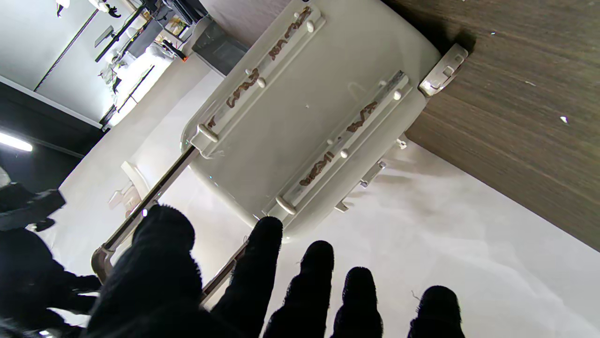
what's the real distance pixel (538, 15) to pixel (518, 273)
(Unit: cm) Roughly 33 cm.
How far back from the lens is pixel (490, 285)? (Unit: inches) That's 14 in.
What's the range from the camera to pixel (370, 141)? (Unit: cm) Looks like 22 cm.
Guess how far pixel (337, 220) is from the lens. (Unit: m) Maybe 0.48 m.
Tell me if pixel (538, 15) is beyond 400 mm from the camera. No
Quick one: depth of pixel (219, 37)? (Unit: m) It's roughly 0.92 m from the lens.
